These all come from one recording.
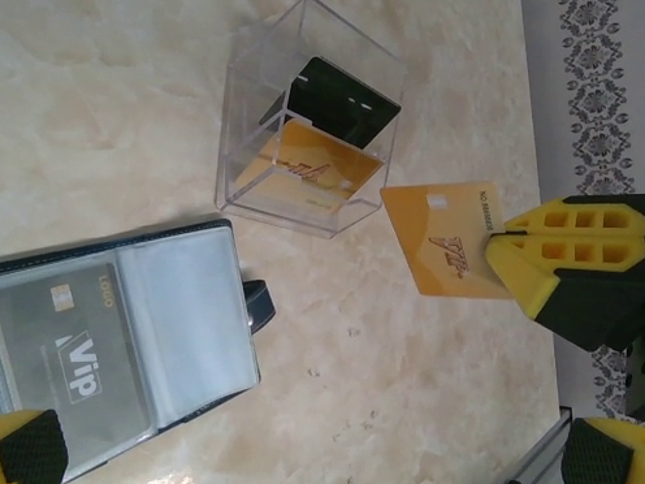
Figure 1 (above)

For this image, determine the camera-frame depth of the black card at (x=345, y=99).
approximately 32.0 cm
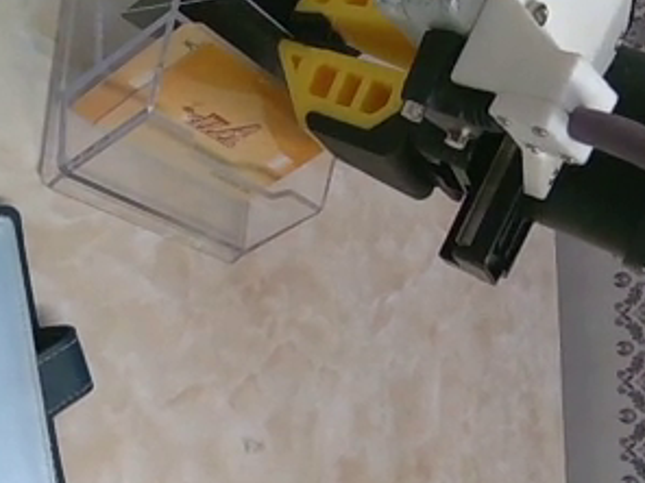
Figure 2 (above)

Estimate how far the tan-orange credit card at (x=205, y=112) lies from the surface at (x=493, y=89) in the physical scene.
approximately 14.0 cm
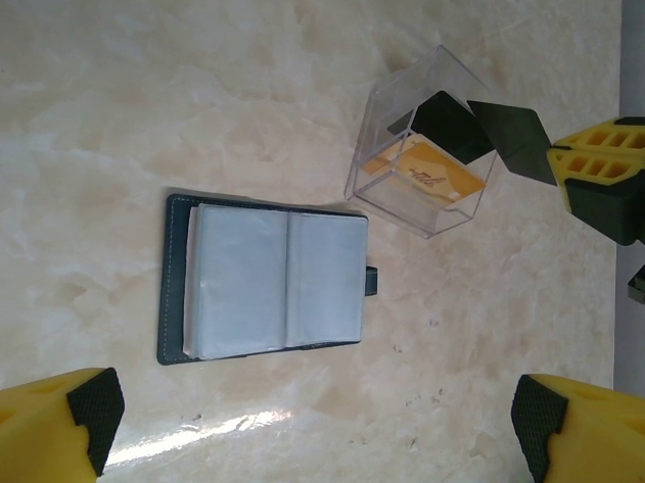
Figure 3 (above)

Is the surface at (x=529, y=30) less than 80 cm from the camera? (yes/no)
yes
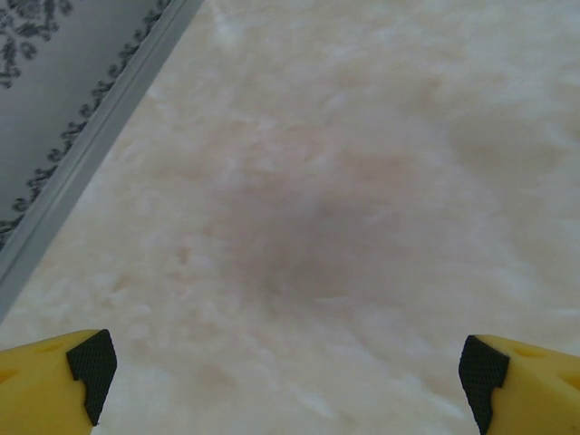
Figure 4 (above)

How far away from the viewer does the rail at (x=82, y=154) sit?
approximately 31.2 cm
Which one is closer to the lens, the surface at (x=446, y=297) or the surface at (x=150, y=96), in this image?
the surface at (x=446, y=297)
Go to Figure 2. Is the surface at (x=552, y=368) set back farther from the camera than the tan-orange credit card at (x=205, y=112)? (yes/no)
yes
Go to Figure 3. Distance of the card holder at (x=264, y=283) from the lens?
approximately 27.0 cm
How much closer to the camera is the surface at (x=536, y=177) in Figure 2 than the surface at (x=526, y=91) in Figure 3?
24.6 cm
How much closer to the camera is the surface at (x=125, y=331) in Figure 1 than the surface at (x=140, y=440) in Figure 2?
6.9 cm
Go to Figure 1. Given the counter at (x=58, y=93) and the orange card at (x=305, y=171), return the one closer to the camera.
the counter
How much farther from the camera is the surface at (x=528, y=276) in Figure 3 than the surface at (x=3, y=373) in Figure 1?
27.9 cm
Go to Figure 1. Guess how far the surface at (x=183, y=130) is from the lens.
approximately 29.2 cm
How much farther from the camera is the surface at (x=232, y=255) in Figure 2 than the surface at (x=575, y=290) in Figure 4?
17.0 cm
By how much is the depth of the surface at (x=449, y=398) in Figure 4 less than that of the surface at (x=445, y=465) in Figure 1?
28.9 cm
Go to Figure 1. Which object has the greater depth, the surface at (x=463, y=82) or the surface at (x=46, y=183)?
the surface at (x=463, y=82)
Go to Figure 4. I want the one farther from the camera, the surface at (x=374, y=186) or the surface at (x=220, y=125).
the surface at (x=220, y=125)
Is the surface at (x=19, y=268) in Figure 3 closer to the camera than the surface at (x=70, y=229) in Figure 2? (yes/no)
yes
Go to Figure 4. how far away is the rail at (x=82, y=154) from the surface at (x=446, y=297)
approximately 31.0 cm
